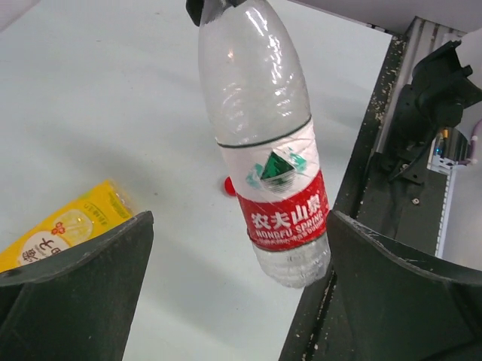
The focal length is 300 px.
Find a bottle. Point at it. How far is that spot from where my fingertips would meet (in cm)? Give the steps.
Where the fingertips would meet: pixel (239, 217), depth ~ 14.9 cm
Bottle: pixel (253, 86), depth ~ 15.9 cm
Ahead = object depth - fingertip depth = 15.9 - 14.9 = 1.0 cm
Right of the fingertips ~ 0.7 cm
Down from the fingertips ~ -7.0 cm
Total distance = sqrt(ahead**2 + right**2 + down**2) = sqrt(1.0**2 + 0.7**2 + (-7.0)**2) = 7.1 cm
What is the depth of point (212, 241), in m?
0.41
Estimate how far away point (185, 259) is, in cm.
40.0
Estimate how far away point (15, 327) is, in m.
0.06
